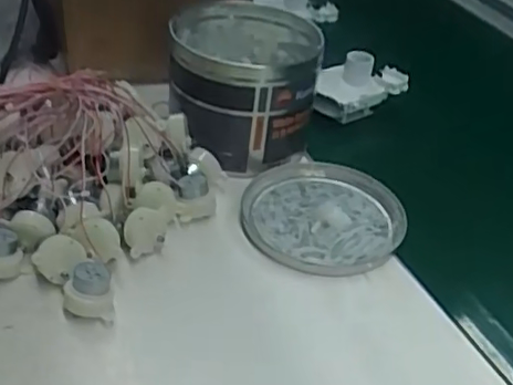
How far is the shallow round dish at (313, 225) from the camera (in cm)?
52.8
